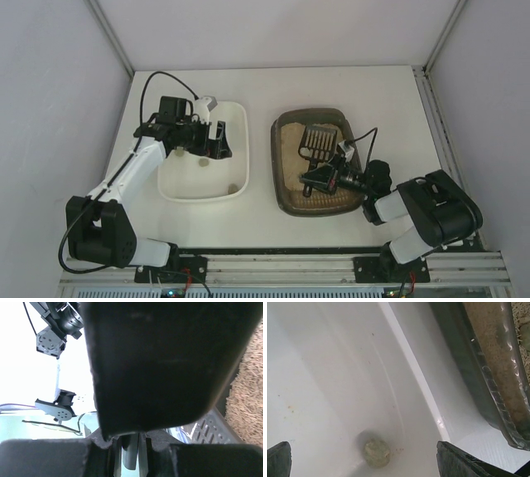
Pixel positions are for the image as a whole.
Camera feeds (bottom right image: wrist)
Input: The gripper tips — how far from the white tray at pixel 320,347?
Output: 5.7 inches.
